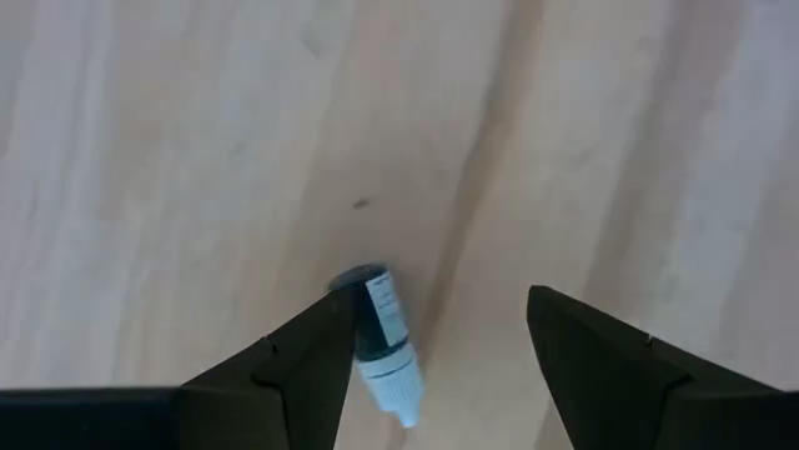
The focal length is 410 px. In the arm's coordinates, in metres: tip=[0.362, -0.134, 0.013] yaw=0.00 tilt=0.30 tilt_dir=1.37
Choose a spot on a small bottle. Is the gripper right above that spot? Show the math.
Small bottle: pixel (378, 340)
Spot straight below the gripper: (432, 287)
Offset right in the picture ≈ -0.017 m
Offset up in the picture ≈ -0.010 m
Picture right, in the arm's axes = (cos(yaw), sin(yaw)) = (cos(0.00), sin(0.00)) = (1.000, 0.000)
Picture up, in the arm's axes = (-sin(yaw), cos(yaw)) = (0.000, 1.000)
Move = offset right · picture right + offset up · picture up = -0.017 · (1.000, 0.000) + (-0.010) · (0.000, 1.000) = (-0.017, -0.010) m
Target = tip + move = (0.362, -0.134) + (-0.017, -0.010) = (0.345, -0.144) m
Length of the move = √((-0.017)² + (-0.010)²) = 0.01972 m
Lined up (within 0.02 m)? 0.01972 < 0.02, so yes
